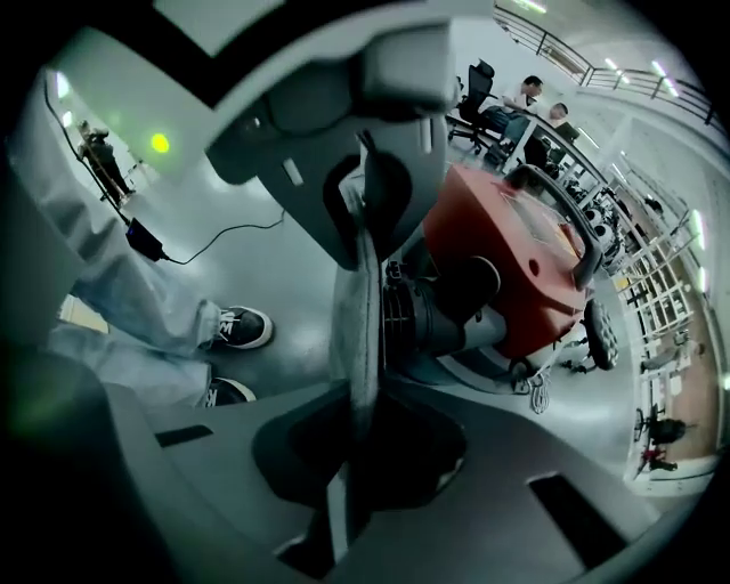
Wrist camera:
- Can you tell if pixel x=289, y=366 is closer to the camera than pixel x=337, y=252? Return JSON.
- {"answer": false}
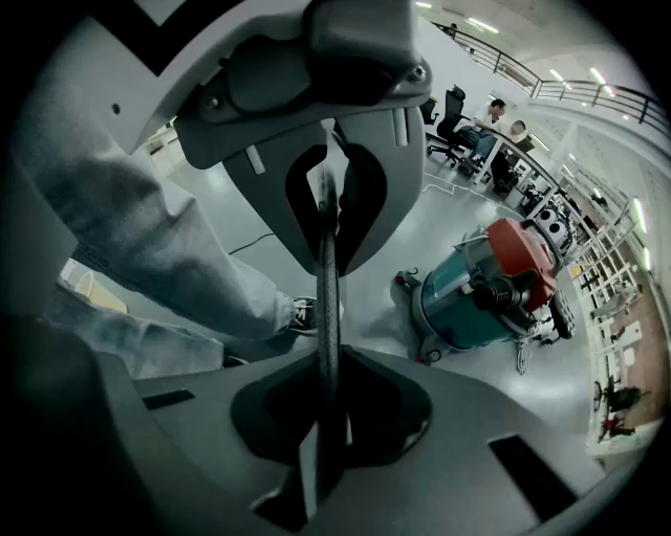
- Can you tell if pixel x=446, y=281 is closer to the camera than pixel x=327, y=285? Return JSON.
- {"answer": false}
